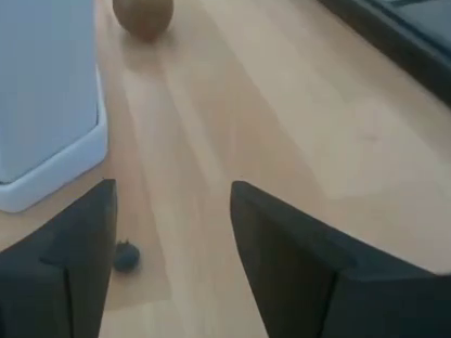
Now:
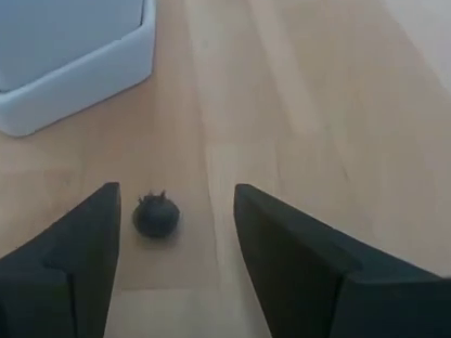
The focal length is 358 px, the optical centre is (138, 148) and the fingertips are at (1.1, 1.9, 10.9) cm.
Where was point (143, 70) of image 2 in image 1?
[102, 155]
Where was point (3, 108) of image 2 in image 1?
[5, 195]
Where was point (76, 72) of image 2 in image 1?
[56, 162]
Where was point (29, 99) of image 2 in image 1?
[24, 185]
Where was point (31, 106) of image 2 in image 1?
[26, 190]
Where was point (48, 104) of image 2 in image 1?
[37, 187]
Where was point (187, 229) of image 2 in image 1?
[146, 265]
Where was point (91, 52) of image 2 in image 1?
[65, 148]
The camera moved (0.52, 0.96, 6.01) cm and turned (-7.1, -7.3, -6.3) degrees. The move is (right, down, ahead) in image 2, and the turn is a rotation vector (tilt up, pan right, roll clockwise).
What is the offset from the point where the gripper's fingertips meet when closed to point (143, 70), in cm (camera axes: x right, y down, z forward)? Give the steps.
Same point in image 1: (102, 155)
Lens distortion: small
Corrected for the turn = (102, 155) rotated by (7.1, 7.3, 6.3) degrees = (150, 109)
Disparity in y = 109 - 70 = 39 px
Pixels from centre = 109 - 148 = -39 px
Depth = (focal length * move down - pixels from centre * move ahead) / disparity = (358 * 0.96 - (-39) * 6.01) / 39 = (343.68 - (-234.39)) / 39 = 578.07 / 39 = 14.8 cm
Right of the camera = (x - centre x) * depth / focal length = (143 - 138) * 14.8 / 358 = 0.2 cm
Down from the camera = (y - centre y) * depth / focal length = (70 - 148) * 14.8 / 358 = -3.2 cm
Offset = (right, down, depth) - fingertips = (0.2, -3.2, 14.8) - (1.1, 1.9, 10.9) = (-0.9, -5.1, 3.9) cm
Between the fingers? no
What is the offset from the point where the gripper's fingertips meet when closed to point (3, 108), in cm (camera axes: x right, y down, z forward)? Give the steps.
Same point in image 1: (5, 195)
Lens distortion: small
Corrected for the turn = (5, 195) rotated by (7.1, 7.3, 6.3) degrees = (54, 138)
Disparity in x = 54 - 3 = 51 px
Pixels from centre = 54 - 138 = -84 px
Depth = (focal length * move right - pixels from centre * move ahead) / disparity = (358 * 0.52 - (-84) * 6.01) / 51 = (186.16 - (-504.84)) / 51 = 691 / 51 = 13.5 cm
Right of the camera = (x - centre x) * depth / focal length = (3 - 138) * 13.5 / 358 = -5.1 cm
Down from the camera = (y - centre y) * depth / focal length = (108 - 148) * 13.5 / 358 = -1.5 cm
Offset = (right, down, depth) - fingertips = (-5.1, -1.5, 13.5) - (1.1, 1.9, 10.9) = (-6.2, -3.4, 2.6) cm
Between the fingers? no
